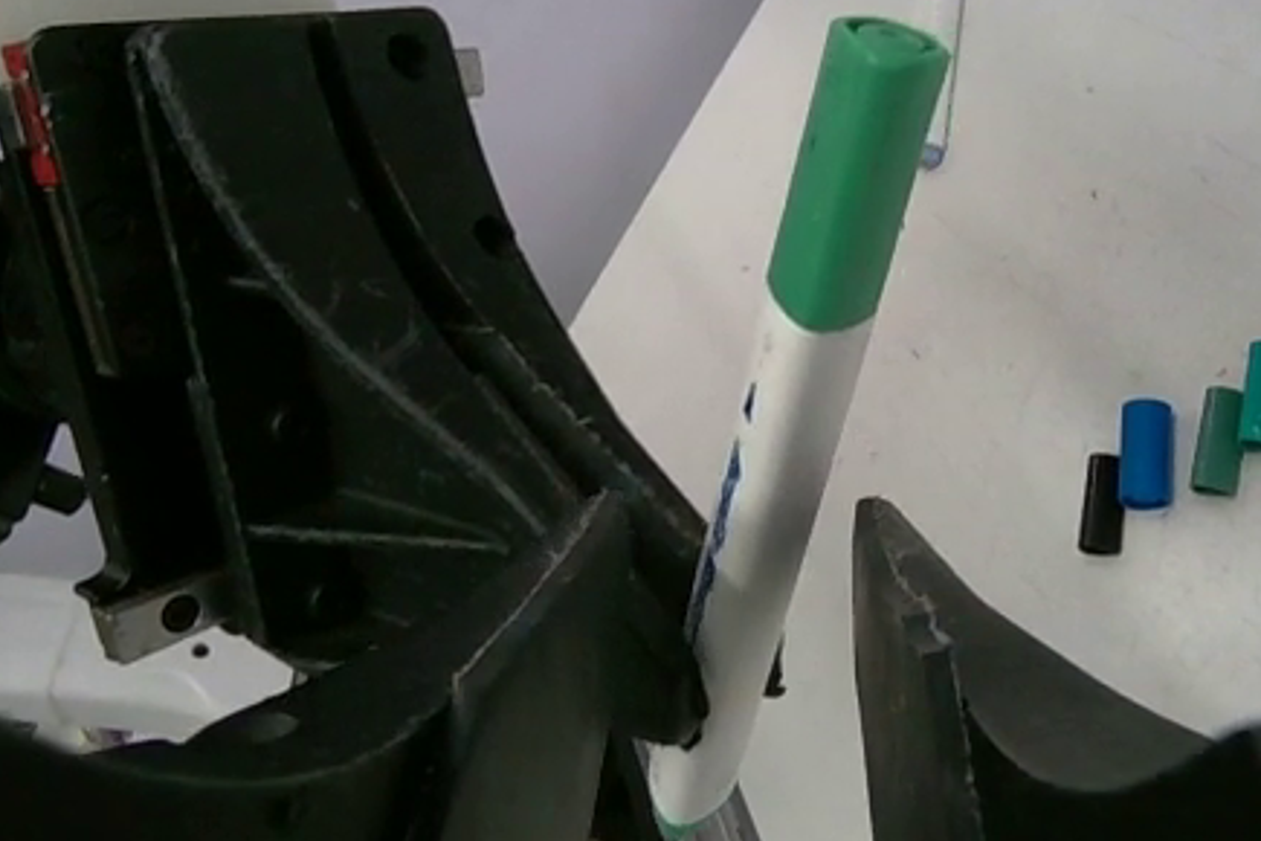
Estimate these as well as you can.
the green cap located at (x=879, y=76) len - 32mm
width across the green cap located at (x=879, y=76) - 11mm
